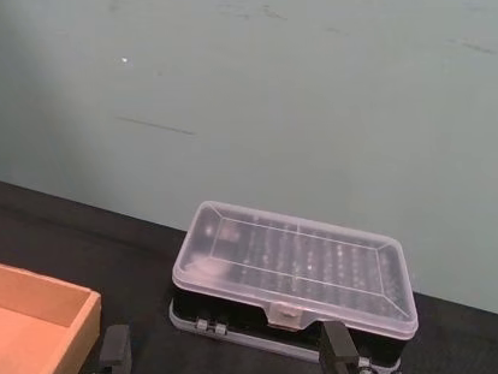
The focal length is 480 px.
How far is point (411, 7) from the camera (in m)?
0.510
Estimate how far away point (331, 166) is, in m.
0.632
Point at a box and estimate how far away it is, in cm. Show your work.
Pixel: (259, 274)
Opposite edges: (177, 261), (415, 311)
Apparent size = sqrt((415 - 177)^2 + (311 - 261)^2) = 243 px
Actual size ≈ 15.4 cm
Depth = focal length * actual size / apparent size = 480 * 15.4 / 243 = 30.4 cm
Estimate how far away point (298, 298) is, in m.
0.297
